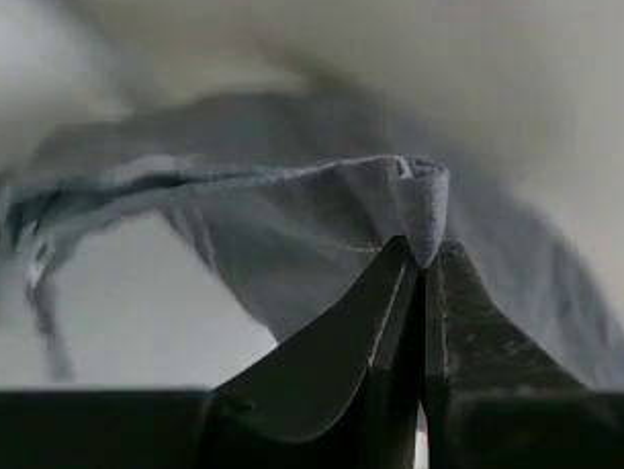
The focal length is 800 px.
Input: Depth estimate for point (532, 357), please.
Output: 9 cm
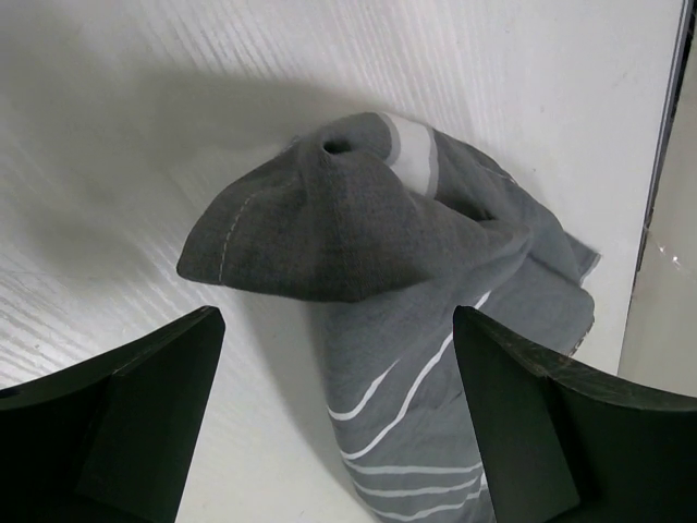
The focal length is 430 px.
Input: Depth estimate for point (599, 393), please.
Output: 7 cm
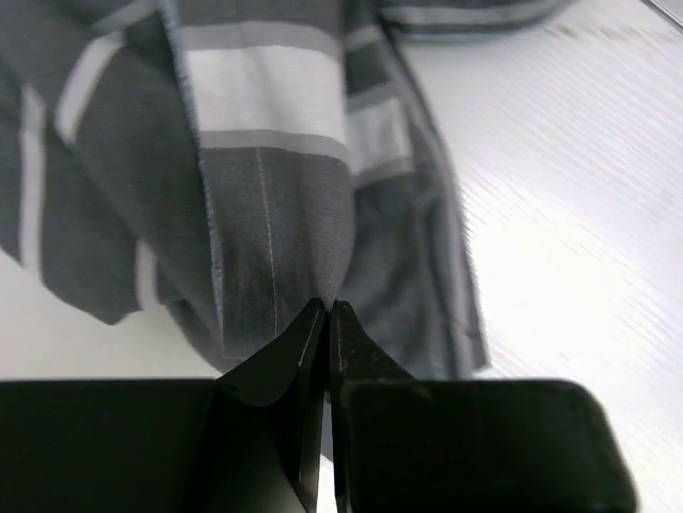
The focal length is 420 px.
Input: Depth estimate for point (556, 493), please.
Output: 3 cm
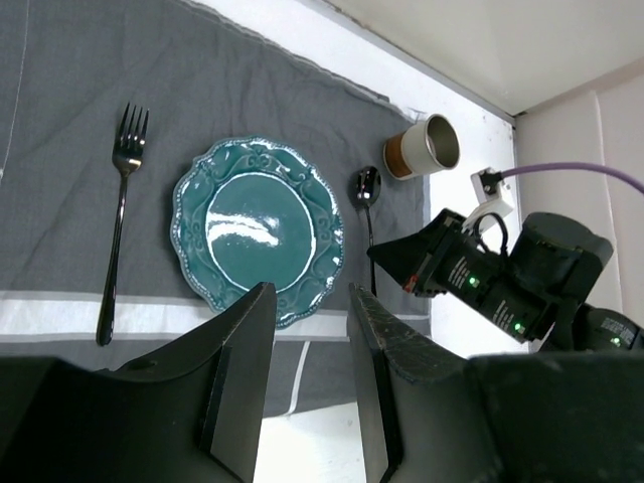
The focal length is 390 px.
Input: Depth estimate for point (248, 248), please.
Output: 41 cm
